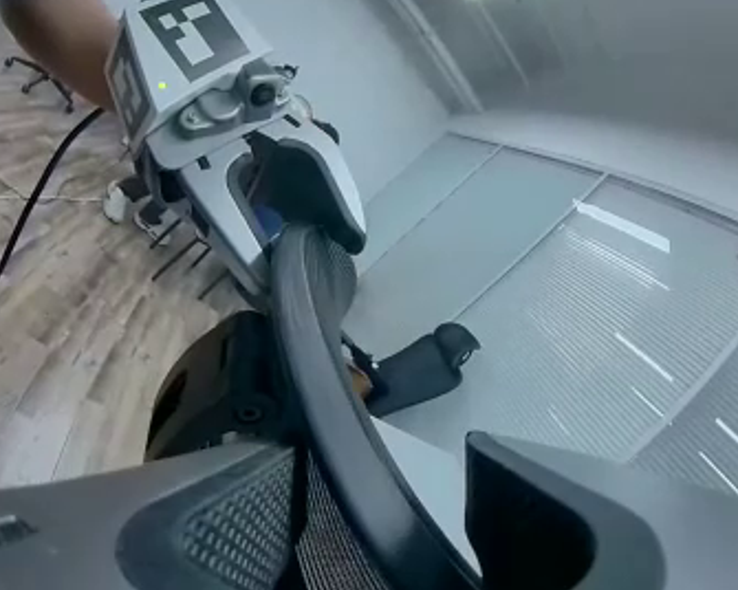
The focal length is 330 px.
Input: Camera distance of the spot at (318, 106)? (Unit: meters)
Output: 2.87 metres
Input: From where this photo was taken, how far away is the spot at (560, 135)? (Unit: meters)
Output: 1.90 metres
Input: What distance separates the spot at (514, 210) from the camera? (Unit: meters)
Output: 1.84 metres
Input: Is the spot at (454, 67) or is the spot at (408, 111) the farther one from the camera?
Output: the spot at (408, 111)
Input: which is nearer, the spot at (611, 412) or the spot at (382, 256)
Output: the spot at (611, 412)
